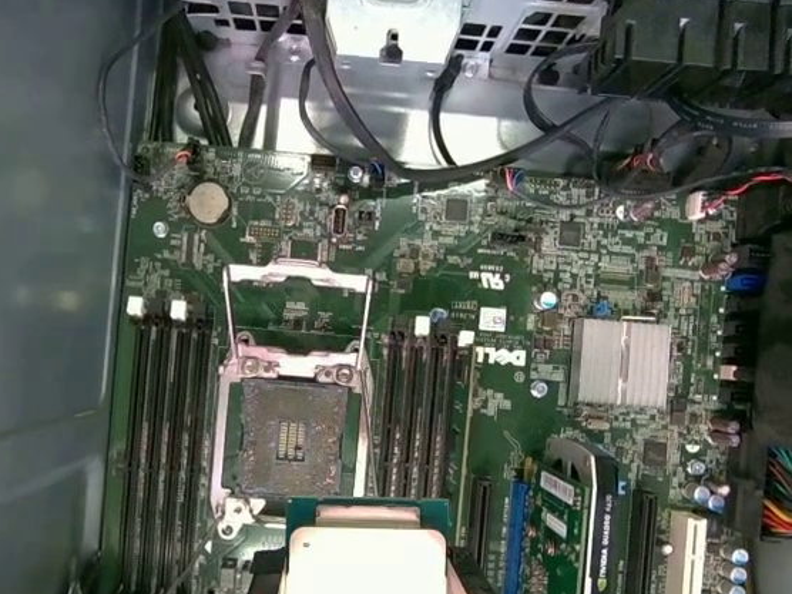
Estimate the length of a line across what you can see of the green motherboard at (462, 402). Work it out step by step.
Real size ≈ 29.7 cm
Edge pixels: (114, 378), (708, 420)
Apparent size = √((708 - 114)² + (420 - 378)²) = 595 px
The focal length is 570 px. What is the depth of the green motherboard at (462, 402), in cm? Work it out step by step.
Depth = focal length × real size / apparent size = 570 × 29.7 / 595 = 28.5 cm
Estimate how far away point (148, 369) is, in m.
0.277
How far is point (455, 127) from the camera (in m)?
0.296
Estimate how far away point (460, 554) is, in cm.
14.8
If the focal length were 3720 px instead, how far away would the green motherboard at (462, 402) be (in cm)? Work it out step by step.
Depth = focal length × real size / apparent size = 3720 × 29.7 / 595 = 185.7 cm
